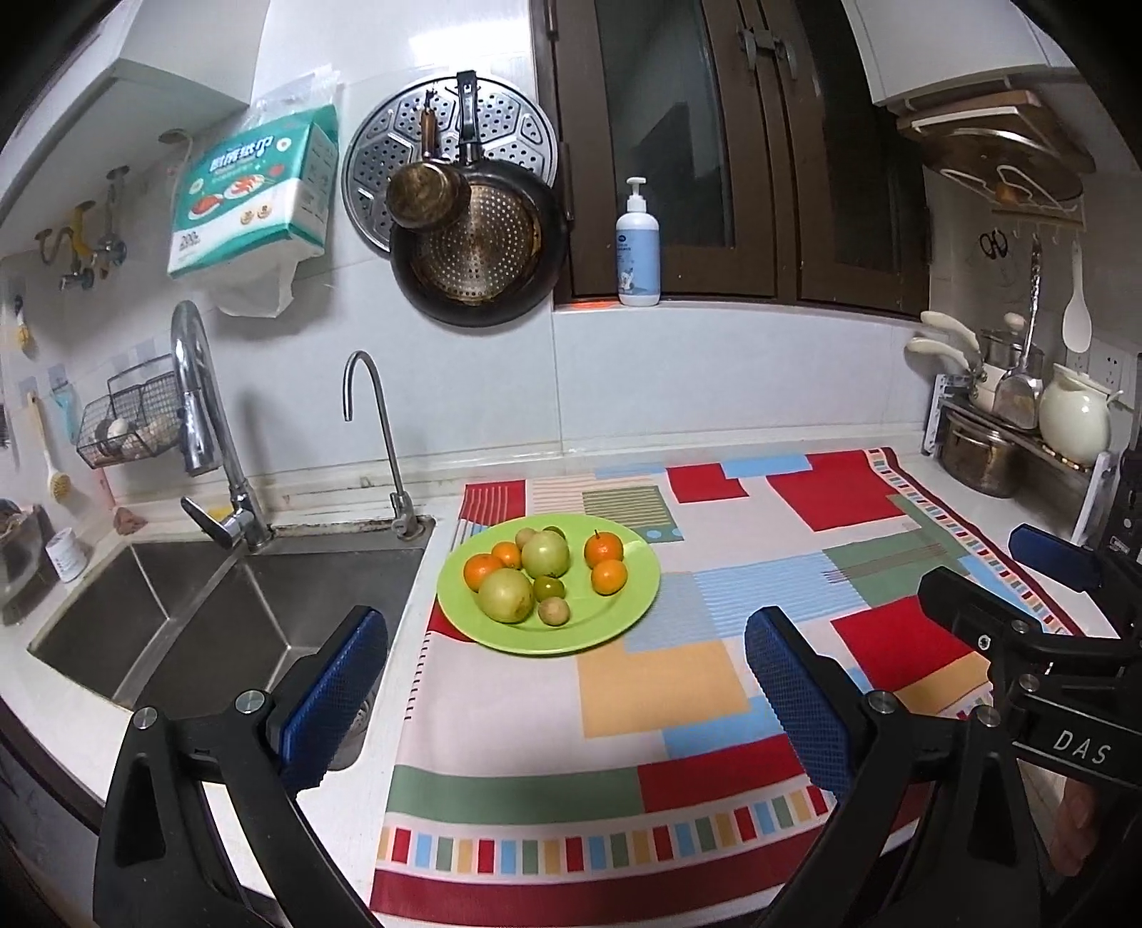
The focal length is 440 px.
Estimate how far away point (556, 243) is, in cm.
49.0
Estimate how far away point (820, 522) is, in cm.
49.6
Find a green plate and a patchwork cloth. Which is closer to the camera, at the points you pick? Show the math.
Green plate: pixel (597, 617), depth ≈ 37.9 cm
Patchwork cloth: pixel (628, 778), depth ≈ 24.1 cm
Compare the depths: 24.1 < 37.9
Closer: patchwork cloth
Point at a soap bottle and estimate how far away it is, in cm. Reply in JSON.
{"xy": [636, 230], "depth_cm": 50.9}
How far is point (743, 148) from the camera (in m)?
0.50
